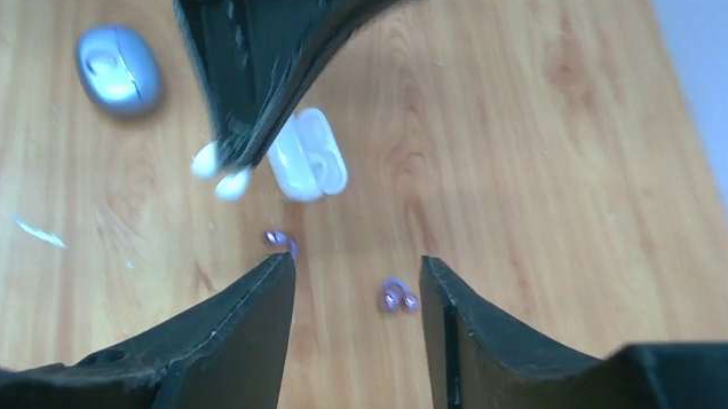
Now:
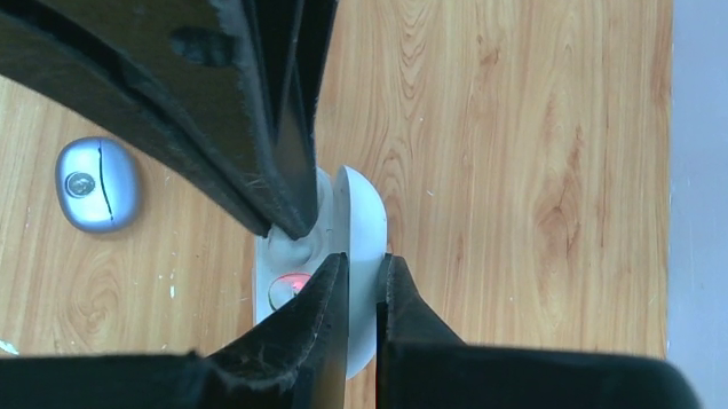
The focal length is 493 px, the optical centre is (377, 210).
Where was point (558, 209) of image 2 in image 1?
[564, 68]
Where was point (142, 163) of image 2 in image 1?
[156, 53]
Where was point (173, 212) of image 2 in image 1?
[195, 100]
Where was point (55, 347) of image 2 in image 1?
[100, 234]
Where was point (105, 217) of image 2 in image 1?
[132, 95]
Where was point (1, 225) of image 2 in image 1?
[29, 123]
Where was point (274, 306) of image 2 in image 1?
moved
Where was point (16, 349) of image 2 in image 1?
[61, 240]
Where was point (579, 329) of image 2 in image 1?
[624, 175]
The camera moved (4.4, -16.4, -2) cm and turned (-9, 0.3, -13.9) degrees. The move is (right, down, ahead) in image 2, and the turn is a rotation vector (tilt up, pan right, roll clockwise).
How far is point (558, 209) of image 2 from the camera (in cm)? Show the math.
Same point in image 1: (564, 68)
Lens distortion: small
With the camera's turn undone = (564, 68) rotated by (9, -0.3, 13.9) degrees = (610, 33)
Disparity in y = 33 - 209 = -176 px
Pixels from centre = 33 - 210 = -177 px
Depth = (focal length * move down - pixels from centre * move ahead) / disparity = (493 * (-16.4) - (-177) * (-2)) / (-176) = (-8085.2 - 354) / (-176) = -8439.2 / (-176) = 48.0 cm
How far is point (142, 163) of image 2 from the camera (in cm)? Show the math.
Same point in image 1: (156, 53)
Lens distortion: small
With the camera's turn undone = (156, 53) rotated by (9, -0.3, 13.9) degrees = (194, -92)
Disparity in y = -92 - 163 = -255 px
Pixels from centre = -92 - 210 = -302 px
Depth = (focal length * move down - pixels from centre * move ahead) / disparity = (493 * (-16.4) - (-302) * (-2)) / (-255) = (-8085.2 - 604) / (-255) = -8689.2 / (-255) = 34.1 cm
